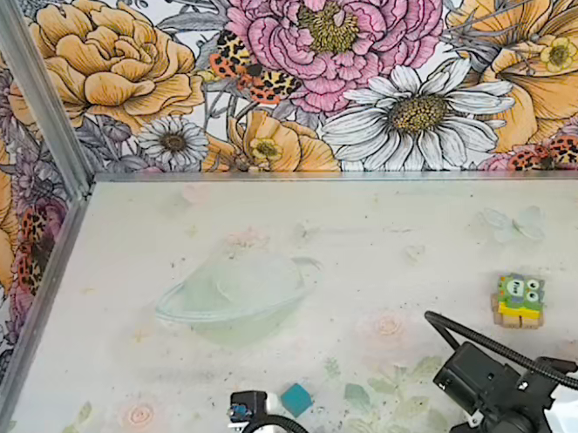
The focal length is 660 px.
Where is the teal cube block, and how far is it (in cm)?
(296, 398), 93.4 cm
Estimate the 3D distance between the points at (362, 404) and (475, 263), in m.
0.321
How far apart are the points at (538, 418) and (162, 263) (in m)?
0.722
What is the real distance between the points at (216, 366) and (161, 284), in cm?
19.1
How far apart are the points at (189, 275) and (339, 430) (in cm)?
37.3
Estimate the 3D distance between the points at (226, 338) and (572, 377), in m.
0.572
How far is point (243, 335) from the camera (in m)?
1.021
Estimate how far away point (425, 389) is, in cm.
96.5
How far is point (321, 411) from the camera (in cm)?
94.4
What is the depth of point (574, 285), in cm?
108.7
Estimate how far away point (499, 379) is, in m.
0.706
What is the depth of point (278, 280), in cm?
109.3
